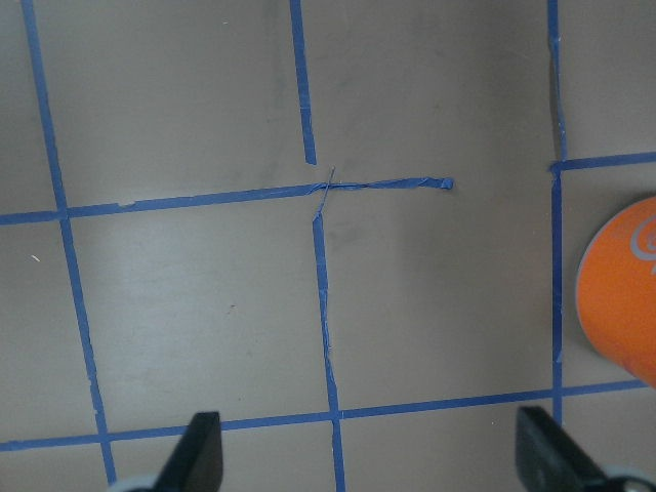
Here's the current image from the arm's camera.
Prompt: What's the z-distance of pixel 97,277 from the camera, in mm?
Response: 471mm.

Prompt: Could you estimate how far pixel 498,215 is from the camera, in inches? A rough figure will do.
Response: About 19in from the camera.

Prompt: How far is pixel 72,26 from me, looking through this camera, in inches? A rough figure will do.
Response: Roughly 17in from the viewpoint.

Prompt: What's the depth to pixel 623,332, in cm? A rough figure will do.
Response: The depth is 40cm.

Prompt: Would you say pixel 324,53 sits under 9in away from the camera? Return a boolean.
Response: false

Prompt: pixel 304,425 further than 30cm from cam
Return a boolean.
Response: true

